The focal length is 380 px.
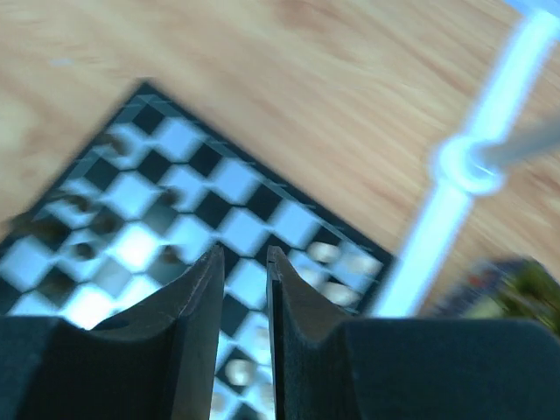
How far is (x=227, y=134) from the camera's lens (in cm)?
35.2

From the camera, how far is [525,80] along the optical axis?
38.2cm

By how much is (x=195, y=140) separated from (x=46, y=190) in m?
0.133

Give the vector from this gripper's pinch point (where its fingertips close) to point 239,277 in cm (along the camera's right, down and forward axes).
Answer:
(-2.1, 3.9, 16.8)

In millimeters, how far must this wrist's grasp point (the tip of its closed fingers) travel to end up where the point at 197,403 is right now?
67

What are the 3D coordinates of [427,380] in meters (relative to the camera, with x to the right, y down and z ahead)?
(0.012, 0.014, 0.031)

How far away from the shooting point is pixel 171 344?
6.4 cm

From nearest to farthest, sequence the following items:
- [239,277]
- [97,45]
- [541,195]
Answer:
[239,277], [97,45], [541,195]

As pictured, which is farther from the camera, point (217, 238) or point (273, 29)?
point (273, 29)

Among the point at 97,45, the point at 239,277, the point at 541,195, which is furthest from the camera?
the point at 541,195

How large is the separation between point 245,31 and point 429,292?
1.006ft

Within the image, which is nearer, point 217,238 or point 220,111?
point 217,238

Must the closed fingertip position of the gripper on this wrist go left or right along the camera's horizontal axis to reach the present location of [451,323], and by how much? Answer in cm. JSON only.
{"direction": "right", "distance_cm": 2.9}

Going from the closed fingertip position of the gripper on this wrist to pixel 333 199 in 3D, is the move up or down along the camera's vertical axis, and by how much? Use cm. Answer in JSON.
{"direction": "up", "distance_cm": 2.8}

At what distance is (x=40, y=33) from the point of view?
34.3 centimetres

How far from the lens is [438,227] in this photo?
34.4 centimetres

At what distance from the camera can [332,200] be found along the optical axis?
355mm

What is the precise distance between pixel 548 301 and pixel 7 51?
1.770ft

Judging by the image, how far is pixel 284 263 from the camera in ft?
0.403

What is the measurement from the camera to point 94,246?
0.304 metres

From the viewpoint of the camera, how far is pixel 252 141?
0.354 m

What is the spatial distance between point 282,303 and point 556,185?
0.409 m

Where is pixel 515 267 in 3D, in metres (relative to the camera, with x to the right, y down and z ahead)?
(0.191, 0.047, 0.314)

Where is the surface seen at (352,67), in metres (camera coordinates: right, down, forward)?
(0.072, -0.143, 0.380)

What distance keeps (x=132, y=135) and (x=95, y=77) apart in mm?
76

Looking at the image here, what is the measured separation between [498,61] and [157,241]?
1.281 feet

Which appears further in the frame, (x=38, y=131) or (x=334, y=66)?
(x=334, y=66)
